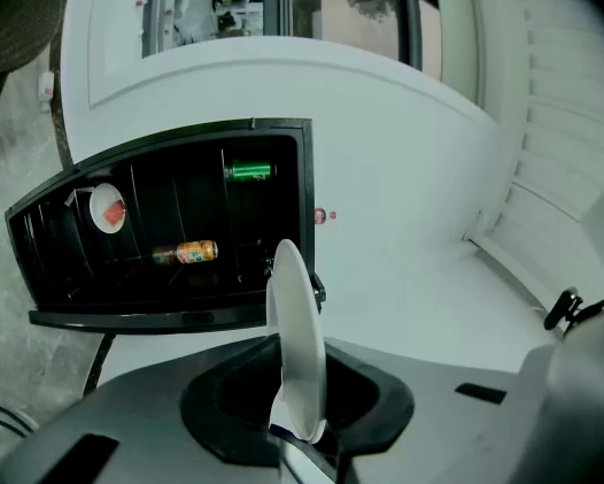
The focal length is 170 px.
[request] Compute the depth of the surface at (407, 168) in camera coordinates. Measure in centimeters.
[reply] Maybe 79.6 cm.
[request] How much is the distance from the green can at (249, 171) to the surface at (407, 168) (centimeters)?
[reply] Around 79.3 cm.
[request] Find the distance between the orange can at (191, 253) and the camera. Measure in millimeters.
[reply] It's about 446 mm away.
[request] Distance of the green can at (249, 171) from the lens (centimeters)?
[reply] Looks like 41.7 cm.
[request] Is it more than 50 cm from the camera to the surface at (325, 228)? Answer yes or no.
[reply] yes
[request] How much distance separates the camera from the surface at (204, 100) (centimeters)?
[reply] Maybe 46.1 cm.
